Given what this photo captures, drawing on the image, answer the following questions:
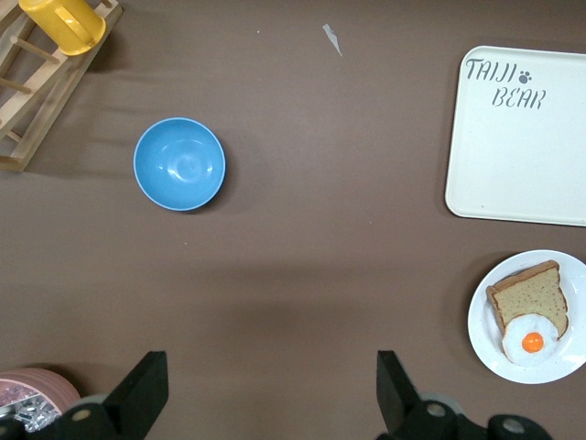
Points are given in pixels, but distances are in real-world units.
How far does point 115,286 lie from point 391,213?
0.474 m

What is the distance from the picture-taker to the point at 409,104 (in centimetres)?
56.1

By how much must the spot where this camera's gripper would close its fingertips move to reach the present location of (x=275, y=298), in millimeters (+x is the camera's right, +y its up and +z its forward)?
(-24, -61, 427)

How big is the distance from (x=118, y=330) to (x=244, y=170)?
1.133ft

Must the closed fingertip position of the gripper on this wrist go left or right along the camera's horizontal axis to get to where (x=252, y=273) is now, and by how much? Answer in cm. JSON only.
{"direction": "left", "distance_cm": 6.2}

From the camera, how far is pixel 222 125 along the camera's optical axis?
56.7 centimetres

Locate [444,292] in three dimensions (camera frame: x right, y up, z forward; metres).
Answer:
(0.248, -0.114, 0.589)

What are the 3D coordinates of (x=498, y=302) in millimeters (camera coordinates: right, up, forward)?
(317, -123, 551)

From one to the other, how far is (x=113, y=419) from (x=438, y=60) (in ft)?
2.019

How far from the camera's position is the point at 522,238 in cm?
57.8

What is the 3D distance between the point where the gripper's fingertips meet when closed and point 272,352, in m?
0.464

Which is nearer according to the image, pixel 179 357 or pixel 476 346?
pixel 476 346

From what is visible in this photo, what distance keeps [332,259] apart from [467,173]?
0.844 ft

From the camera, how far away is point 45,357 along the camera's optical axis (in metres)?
0.605

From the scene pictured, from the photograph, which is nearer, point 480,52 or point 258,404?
point 480,52

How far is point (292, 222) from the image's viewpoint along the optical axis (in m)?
0.580

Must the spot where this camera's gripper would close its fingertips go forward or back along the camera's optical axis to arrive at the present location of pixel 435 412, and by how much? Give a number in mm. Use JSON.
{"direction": "back", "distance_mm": 62}

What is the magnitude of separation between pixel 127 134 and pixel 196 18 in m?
0.212

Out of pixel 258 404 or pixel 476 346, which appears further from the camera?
pixel 258 404

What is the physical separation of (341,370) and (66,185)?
553mm

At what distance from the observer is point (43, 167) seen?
0.576 meters

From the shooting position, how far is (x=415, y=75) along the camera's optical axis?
55.7cm

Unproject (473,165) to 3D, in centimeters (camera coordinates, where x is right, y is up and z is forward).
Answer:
(28.6, 9.4, 56.7)

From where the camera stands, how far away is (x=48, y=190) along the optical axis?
579 mm

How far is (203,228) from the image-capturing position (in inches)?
22.92
